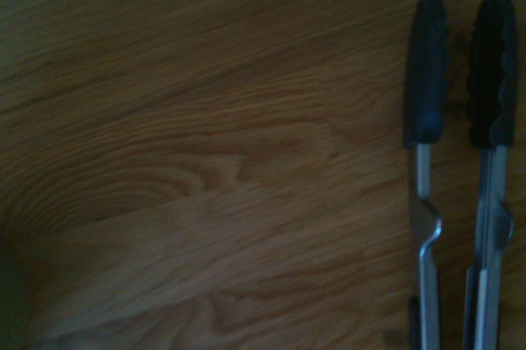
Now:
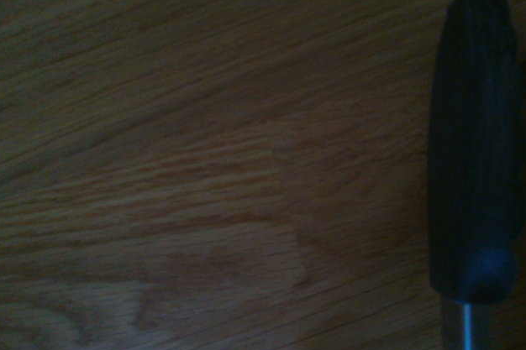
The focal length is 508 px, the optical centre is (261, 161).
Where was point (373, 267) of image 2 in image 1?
[374, 147]
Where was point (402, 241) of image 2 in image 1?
[391, 133]
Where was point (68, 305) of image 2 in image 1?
[201, 165]
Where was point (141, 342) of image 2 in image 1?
[241, 186]
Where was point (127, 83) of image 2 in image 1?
[238, 45]
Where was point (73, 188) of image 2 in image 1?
[206, 102]
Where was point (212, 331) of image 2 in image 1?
[281, 181]
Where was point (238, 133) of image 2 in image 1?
[299, 73]
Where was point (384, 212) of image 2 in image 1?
[381, 117]
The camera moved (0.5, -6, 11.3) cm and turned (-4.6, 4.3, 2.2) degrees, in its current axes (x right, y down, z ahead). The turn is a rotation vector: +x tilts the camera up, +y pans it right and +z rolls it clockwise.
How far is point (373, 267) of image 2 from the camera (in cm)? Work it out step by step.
Same point in image 1: (374, 147)
Lens distortion: small
Corrected for the turn = (374, 147) rotated by (4.6, -4.3, -2.2) degrees = (334, 103)
Parallax in y = 103 - 267 = -164 px
Pixels from centre = 103 - 161 = -58 px
Depth = (focal length * move down - pixels from centre * move ahead) / parallax = (508 * (-6) - (-58) * 11.3) / (-164) = (-3048 - (-655.4)) / (-164) = -2392.6 / (-164) = 14.6 cm
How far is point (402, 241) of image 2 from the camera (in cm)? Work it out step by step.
Same point in image 1: (391, 133)
Lens distortion: small
Corrected for the turn = (391, 133) rotated by (4.6, -4.3, -2.2) degrees = (350, 88)
Parallax in y = 88 - 241 = -153 px
Pixels from centre = 88 - 161 = -73 px
Depth = (focal length * move down - pixels from centre * move ahead) / parallax = (508 * (-6) - (-73) * 11.3) / (-153) = (-3048 - (-824.9)) / (-153) = -2223.1 / (-153) = 14.5 cm
